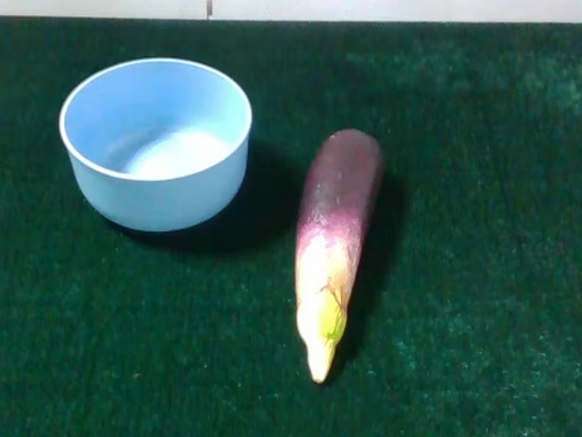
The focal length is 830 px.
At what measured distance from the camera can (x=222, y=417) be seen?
0.427 m

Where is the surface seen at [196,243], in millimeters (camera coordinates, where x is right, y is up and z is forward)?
(-58, -15, 509)

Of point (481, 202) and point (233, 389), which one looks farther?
point (481, 202)

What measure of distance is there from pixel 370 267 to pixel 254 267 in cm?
7.0

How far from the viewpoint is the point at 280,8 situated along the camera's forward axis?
2.271ft

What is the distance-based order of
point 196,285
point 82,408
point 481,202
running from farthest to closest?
point 481,202
point 196,285
point 82,408

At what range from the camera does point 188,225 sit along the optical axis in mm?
505

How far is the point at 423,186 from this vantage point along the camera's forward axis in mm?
555

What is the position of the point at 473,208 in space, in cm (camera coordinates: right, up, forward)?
(11.7, 0.6, 54.3)

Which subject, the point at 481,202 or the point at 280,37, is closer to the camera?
the point at 481,202

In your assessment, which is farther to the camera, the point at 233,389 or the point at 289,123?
the point at 289,123

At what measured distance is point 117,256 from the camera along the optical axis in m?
0.499

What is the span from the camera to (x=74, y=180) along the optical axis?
54.3 centimetres

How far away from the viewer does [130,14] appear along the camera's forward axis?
687 millimetres

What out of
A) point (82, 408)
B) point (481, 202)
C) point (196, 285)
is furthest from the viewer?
point (481, 202)

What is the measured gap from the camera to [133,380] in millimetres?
439

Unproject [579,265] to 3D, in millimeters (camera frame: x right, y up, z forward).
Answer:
(174, -28, 514)

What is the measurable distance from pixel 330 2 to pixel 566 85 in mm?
196

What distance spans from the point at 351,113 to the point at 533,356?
0.741 ft

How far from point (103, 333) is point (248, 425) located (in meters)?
0.099

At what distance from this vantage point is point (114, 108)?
1.789 feet

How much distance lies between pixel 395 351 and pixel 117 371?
0.152m

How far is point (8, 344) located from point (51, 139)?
171 mm
